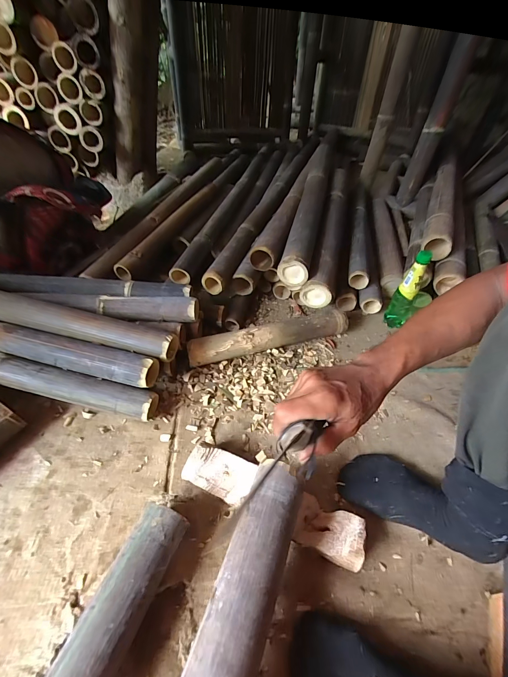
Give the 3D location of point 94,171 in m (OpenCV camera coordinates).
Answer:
(-0.610, -0.640, 1.124)

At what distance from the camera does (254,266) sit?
80.4 cm

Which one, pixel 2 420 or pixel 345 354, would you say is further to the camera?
pixel 345 354

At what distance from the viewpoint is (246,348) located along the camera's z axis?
2.273 feet

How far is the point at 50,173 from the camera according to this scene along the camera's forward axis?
86.7cm

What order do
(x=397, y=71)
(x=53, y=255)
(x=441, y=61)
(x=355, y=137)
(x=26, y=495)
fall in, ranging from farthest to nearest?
(x=355, y=137) > (x=441, y=61) > (x=397, y=71) > (x=53, y=255) > (x=26, y=495)

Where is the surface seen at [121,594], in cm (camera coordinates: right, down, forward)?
(-16.6, 32.0, 36.8)

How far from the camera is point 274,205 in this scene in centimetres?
121.6

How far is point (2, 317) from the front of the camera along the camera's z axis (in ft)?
2.02

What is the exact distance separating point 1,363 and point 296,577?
25.68 inches

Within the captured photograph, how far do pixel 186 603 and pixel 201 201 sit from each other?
3.713 feet

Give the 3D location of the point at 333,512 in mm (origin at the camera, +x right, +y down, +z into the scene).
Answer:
(131, 287, 484)

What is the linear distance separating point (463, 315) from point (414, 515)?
1.053ft

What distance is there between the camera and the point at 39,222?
0.78 metres

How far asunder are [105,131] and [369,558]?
4.585 feet

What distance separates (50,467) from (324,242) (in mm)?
808

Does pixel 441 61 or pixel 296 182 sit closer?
pixel 296 182

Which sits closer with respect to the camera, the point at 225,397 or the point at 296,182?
the point at 225,397

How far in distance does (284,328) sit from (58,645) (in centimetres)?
62.9

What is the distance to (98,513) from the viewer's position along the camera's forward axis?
19.23 inches

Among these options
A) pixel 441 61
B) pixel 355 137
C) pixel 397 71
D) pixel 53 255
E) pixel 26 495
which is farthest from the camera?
pixel 355 137

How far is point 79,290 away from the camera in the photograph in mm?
705

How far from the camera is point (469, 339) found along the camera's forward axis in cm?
37.6
